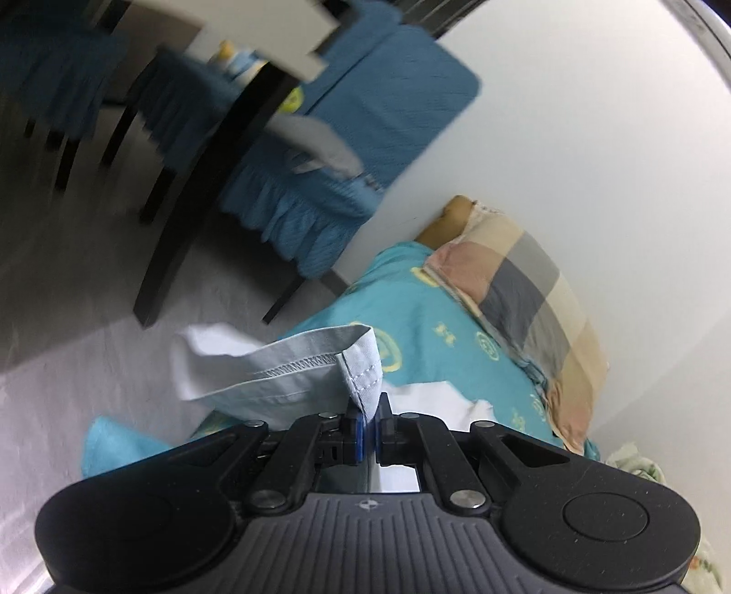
In this image, the depth of the spot at pixel <158, 206> is roughly seventy-six centimetres.
In this image, the depth of the spot at pixel <594, 319> is roughly one hundred two centimetres.
In this image, the depth of the spot at pixel <276, 118> is roughly sixty-five centimetres.
In this image, the depth of the spot at pixel <108, 346> is roughly fifty-two centimetres.
In this image, the depth of the spot at pixel <337, 35> is roughly thirty-five centimetres.
In this image, the depth of the spot at pixel <489, 59> is roughly eighty-three centimetres.
